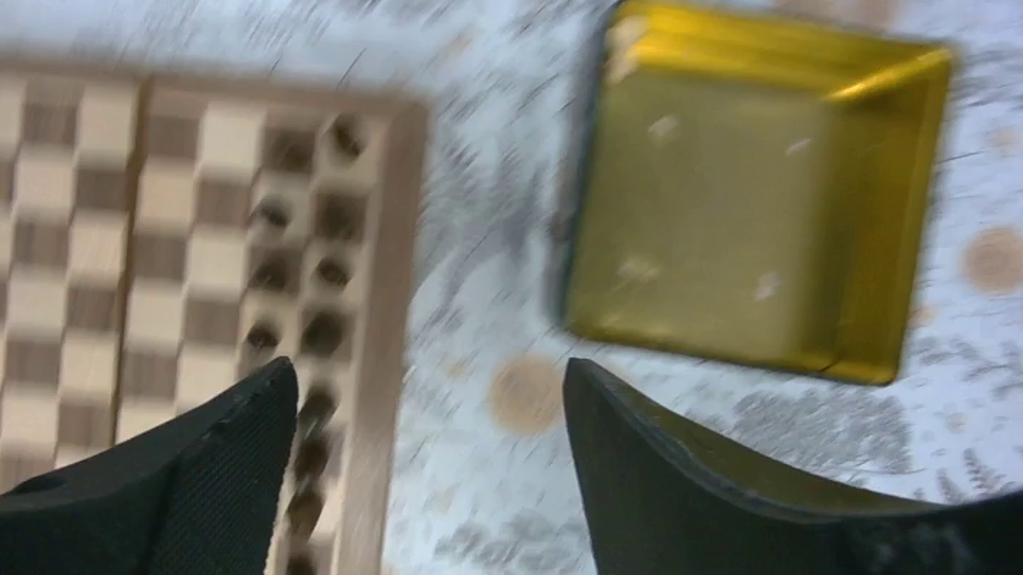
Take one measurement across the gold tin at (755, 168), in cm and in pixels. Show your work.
Real span ≈ 17.7 cm
Endpoints: (722, 358), (782, 19)
Apparent span = √((782 - 722)² + (358 - 19)²) = 344 px
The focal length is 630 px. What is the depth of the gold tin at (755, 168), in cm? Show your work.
Distance = focal length × real span / apparent span = 630 × 17.7 / 344 = 32.4 cm
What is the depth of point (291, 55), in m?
0.339
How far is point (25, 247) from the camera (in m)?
0.315
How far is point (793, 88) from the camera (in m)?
0.343
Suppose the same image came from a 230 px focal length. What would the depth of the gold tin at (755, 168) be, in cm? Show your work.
Distance = focal length × real span / apparent span = 230 × 17.7 / 344 = 11.8 cm
